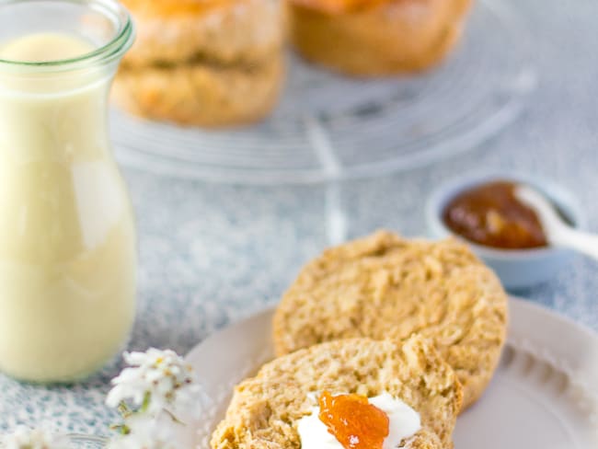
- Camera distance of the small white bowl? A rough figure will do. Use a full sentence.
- The small white bowl appears at a camera distance of 46cm.
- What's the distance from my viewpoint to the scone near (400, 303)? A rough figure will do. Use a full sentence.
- In camera coordinates, the scone near (400, 303) has a depth of 42cm.
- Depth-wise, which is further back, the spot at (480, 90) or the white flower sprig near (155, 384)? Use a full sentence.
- Between the spot at (480, 90) and the white flower sprig near (155, 384), the object deeper in the scene is the spot at (480, 90).
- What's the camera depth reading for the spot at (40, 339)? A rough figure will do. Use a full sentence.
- The spot at (40, 339) has a depth from the camera of 40cm.
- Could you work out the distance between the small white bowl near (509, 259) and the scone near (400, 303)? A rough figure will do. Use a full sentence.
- In the real scene, the small white bowl near (509, 259) and the scone near (400, 303) are separated by 6cm, point to point.
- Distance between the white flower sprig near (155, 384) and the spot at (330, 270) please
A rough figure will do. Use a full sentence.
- The distance from the white flower sprig near (155, 384) to the spot at (330, 270) is 11cm.
